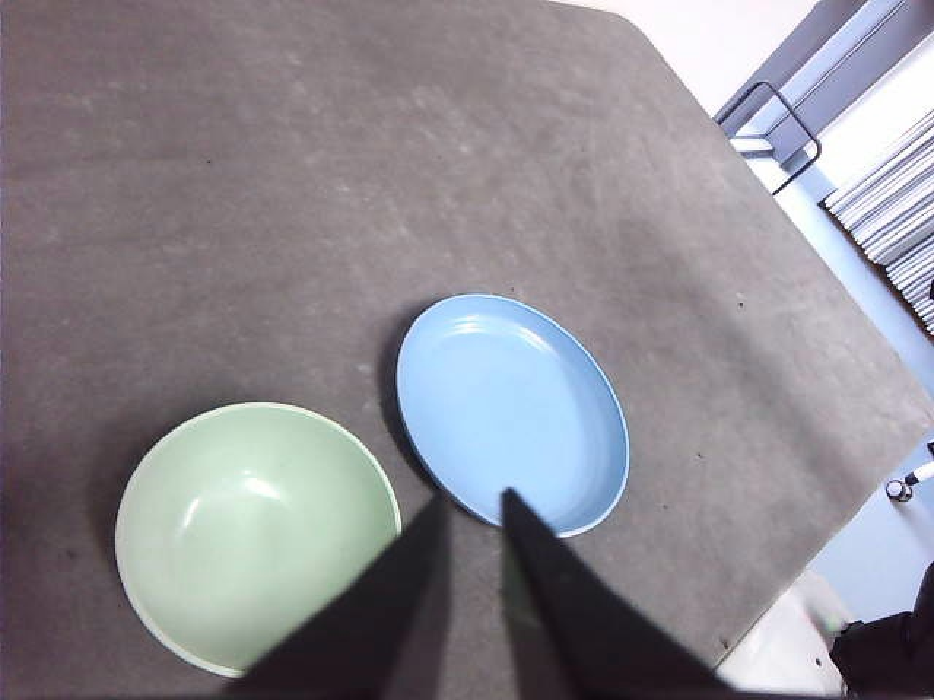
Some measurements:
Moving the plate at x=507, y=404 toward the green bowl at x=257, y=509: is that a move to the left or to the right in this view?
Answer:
left
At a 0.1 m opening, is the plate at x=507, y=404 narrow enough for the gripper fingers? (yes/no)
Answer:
no
